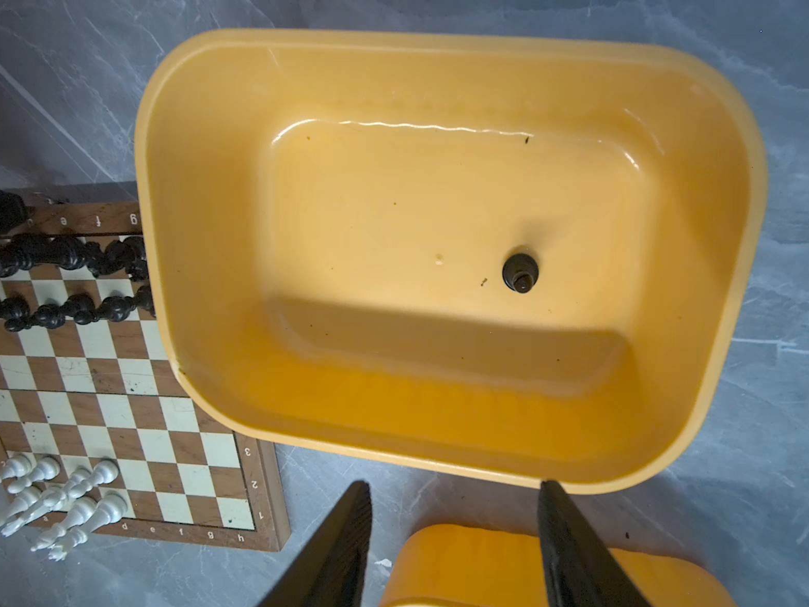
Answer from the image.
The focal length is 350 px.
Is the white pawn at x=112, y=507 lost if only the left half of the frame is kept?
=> no
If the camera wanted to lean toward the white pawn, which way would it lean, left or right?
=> left
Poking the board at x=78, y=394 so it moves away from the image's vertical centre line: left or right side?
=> right
